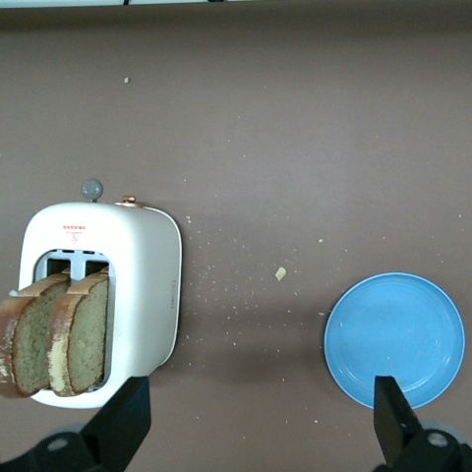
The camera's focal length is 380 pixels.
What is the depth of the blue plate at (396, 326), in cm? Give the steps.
Real span ≈ 19.6 cm
Edge pixels: (324, 340), (464, 340)
Apparent span = 464 - 324 = 140 px
Depth = focal length × real span / apparent span = 380 × 19.6 / 140 = 53.2 cm
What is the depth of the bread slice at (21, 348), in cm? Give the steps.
Real span ≈ 10.4 cm
Edge pixels: (12, 397), (35, 282)
Apparent span = √((35 - 12)² + (397 - 282)²) = 117 px
Depth = focal length × real span / apparent span = 380 × 10.4 / 117 = 33.8 cm
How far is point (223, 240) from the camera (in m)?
0.56
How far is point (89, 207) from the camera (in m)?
0.40
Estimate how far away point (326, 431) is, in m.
0.56
